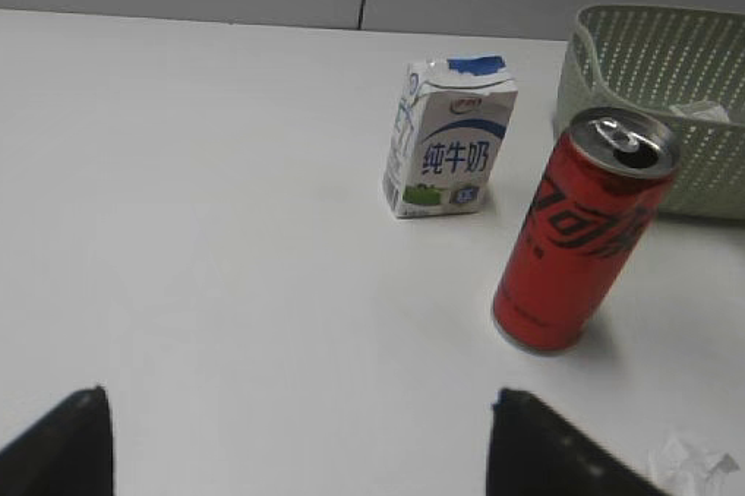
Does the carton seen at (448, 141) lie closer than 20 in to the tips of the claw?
Yep
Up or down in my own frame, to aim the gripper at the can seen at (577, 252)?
Down
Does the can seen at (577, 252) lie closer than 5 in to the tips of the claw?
Nope
